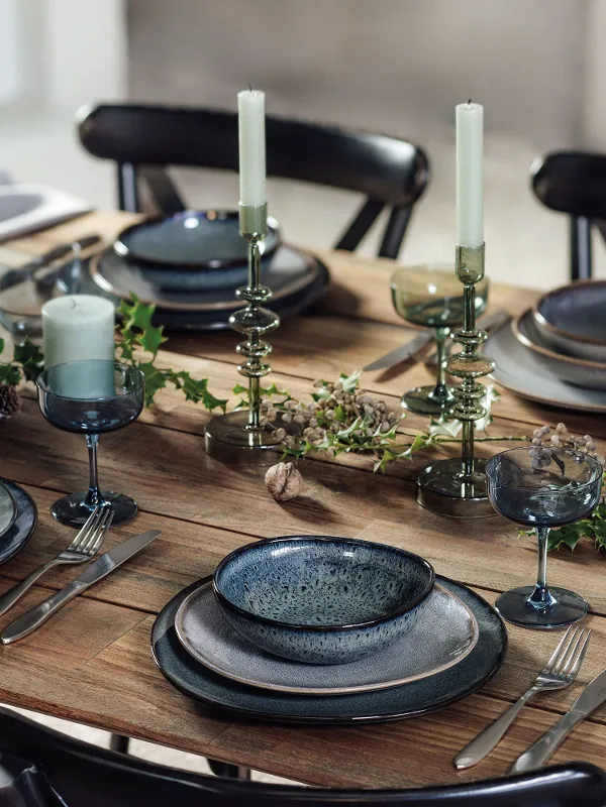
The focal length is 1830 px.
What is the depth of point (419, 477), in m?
1.749
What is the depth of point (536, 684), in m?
1.423
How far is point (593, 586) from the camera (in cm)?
156.9
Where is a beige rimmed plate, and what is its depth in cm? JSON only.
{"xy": [360, 675], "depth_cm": 141.8}
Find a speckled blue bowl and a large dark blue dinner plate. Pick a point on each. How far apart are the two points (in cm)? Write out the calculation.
Speckled blue bowl: at (322, 596), depth ≈ 151.2 cm
Large dark blue dinner plate: at (336, 703), depth ≈ 139.4 cm
Offset in the image plane ≈ 7.0 cm
Depth offset = 151.2 - 139.4 = 11.8 cm
Total distance = sqrt(offset in the image plane^2 + depth offset^2) = sqrt(7.0^2 + 11.8^2) = 13.7 cm
